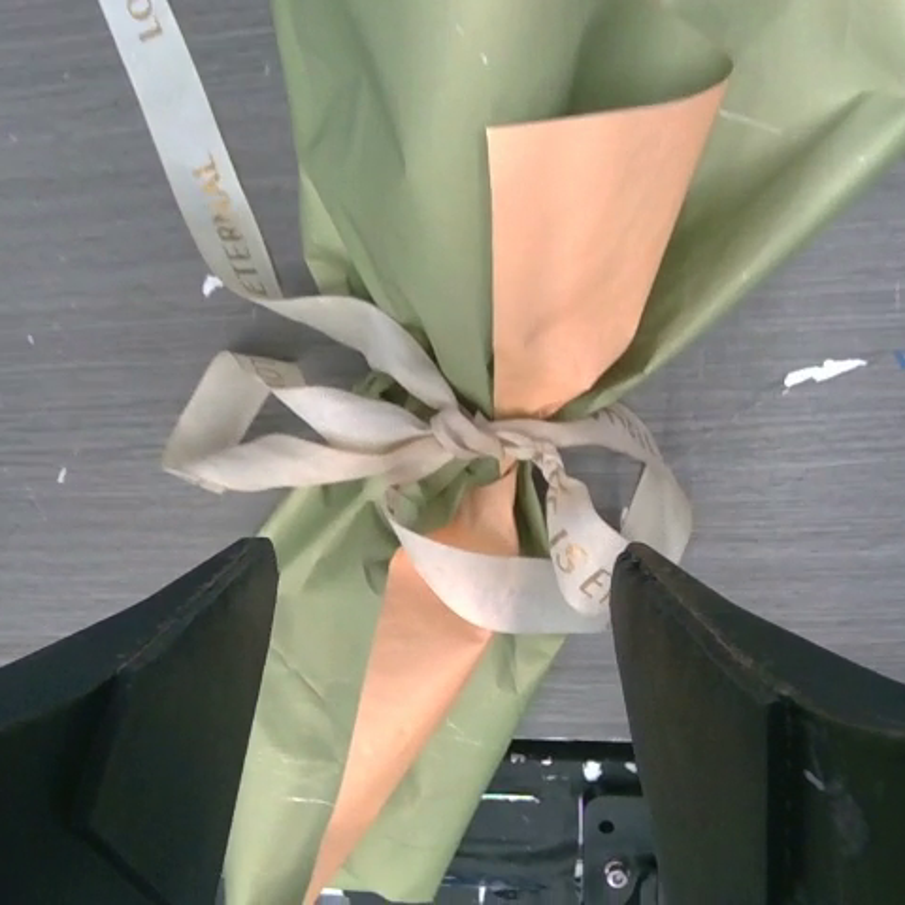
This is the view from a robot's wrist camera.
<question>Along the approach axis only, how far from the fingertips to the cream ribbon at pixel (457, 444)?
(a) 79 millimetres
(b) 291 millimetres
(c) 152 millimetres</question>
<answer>(a) 79 millimetres</answer>
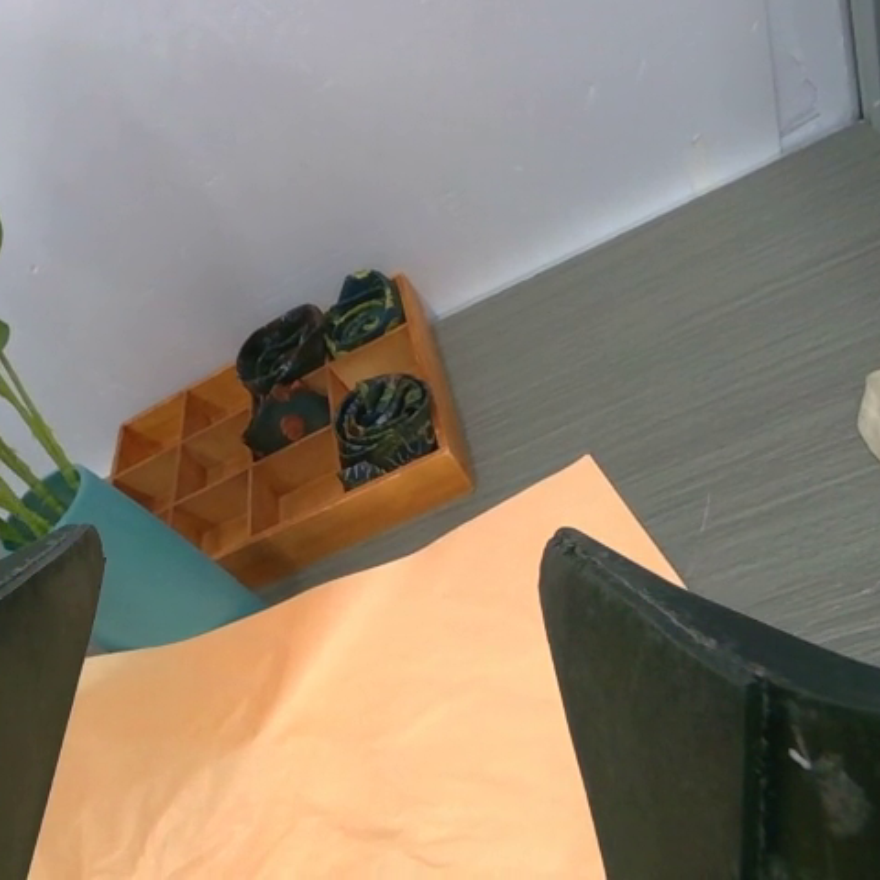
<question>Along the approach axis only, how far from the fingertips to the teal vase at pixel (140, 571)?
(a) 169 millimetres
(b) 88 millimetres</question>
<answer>(a) 169 millimetres</answer>
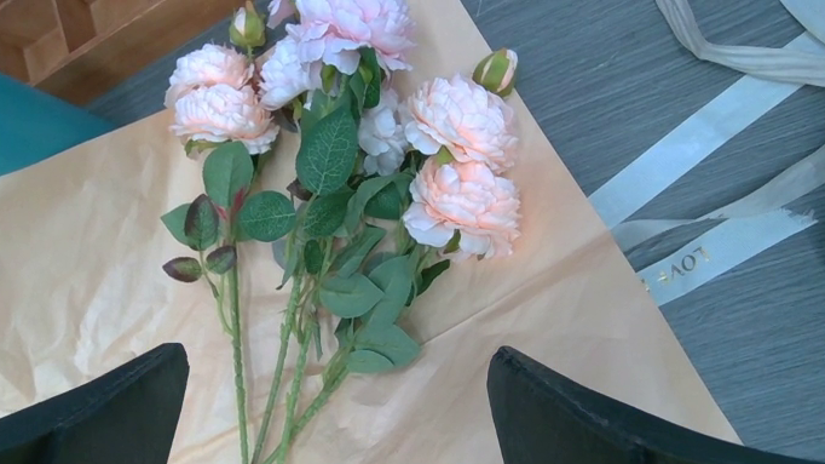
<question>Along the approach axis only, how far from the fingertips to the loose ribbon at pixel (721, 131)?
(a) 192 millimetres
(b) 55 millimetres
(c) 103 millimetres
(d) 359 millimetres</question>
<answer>(a) 192 millimetres</answer>
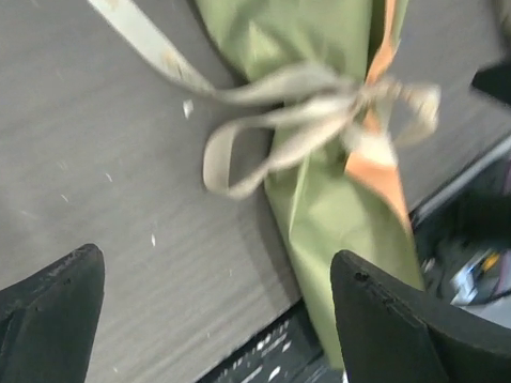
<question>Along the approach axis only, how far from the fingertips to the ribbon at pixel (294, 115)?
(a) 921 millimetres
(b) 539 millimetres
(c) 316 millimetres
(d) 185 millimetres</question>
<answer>(d) 185 millimetres</answer>
